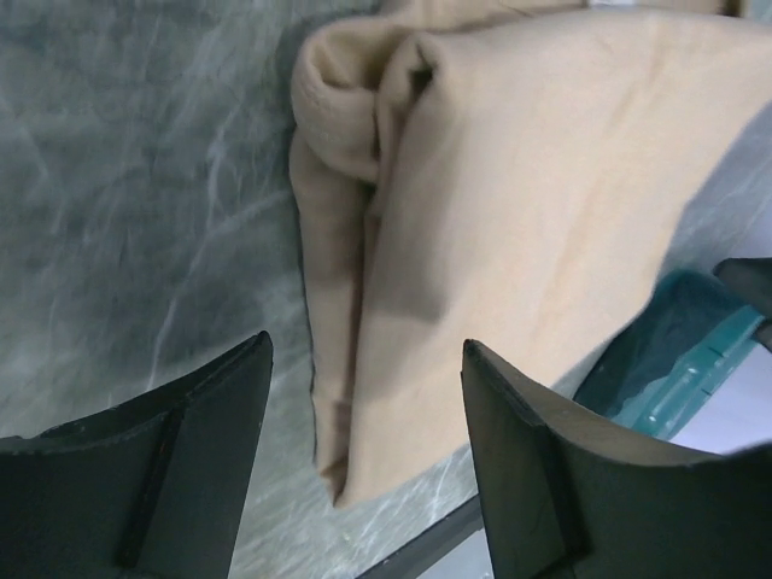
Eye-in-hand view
How close are the fingertips to the tan cloth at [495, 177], distance-wise, in centimeters? 6.5 centimeters
